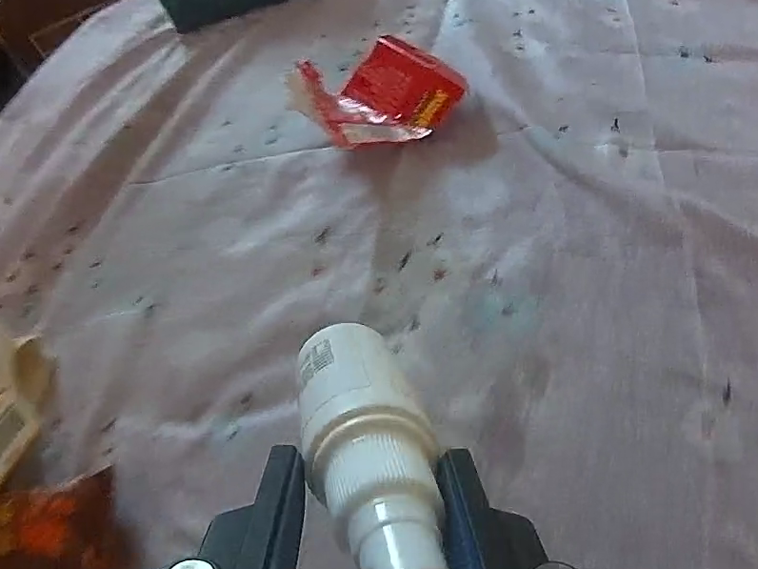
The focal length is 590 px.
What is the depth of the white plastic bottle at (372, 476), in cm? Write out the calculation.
Actual size ≈ 2.5 cm
Edge pixels: (322, 504), (437, 442)
Apparent size = sqrt((437 - 322)^2 + (504 - 442)^2) = 131 px
Depth = focal length * actual size / apparent size = 590 * 2.5 / 131 = 11.3 cm
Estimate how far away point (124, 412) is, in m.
0.226
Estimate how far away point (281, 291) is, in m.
0.234
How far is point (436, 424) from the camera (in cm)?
17.6
